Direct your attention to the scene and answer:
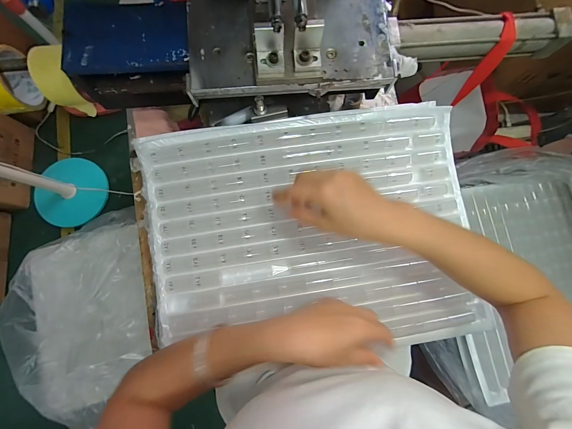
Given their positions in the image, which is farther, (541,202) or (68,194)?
(68,194)

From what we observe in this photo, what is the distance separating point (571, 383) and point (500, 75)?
72.6 centimetres

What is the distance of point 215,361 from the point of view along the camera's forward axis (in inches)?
10.23

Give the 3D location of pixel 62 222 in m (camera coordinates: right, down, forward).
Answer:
(-0.863, 0.031, 1.026)

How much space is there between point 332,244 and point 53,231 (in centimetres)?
133.9

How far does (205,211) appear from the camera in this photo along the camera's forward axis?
0.380 m

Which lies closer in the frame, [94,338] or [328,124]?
[328,124]

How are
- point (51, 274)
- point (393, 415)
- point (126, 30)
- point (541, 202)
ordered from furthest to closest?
1. point (51, 274)
2. point (541, 202)
3. point (126, 30)
4. point (393, 415)

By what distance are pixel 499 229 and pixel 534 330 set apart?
43.9 cm

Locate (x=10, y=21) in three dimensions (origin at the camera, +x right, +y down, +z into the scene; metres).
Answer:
(-1.025, -0.718, 0.989)

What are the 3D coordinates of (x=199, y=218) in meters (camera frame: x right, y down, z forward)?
(-0.122, 0.005, 0.378)

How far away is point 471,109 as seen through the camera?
0.719 m

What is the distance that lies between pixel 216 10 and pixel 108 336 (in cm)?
74.2

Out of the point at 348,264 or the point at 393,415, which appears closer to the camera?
the point at 393,415

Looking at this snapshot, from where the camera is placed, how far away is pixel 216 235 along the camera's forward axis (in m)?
0.375

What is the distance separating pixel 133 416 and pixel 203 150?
0.307m

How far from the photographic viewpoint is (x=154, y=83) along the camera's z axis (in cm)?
38.6

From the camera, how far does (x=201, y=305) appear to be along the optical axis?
0.366 m

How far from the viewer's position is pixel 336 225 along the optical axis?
0.910ft

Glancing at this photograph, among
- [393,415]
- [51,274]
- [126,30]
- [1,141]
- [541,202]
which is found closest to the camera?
[393,415]

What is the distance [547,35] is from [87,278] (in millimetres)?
1026

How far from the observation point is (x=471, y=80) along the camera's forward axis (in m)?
0.452

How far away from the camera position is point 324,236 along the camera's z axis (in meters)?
0.379
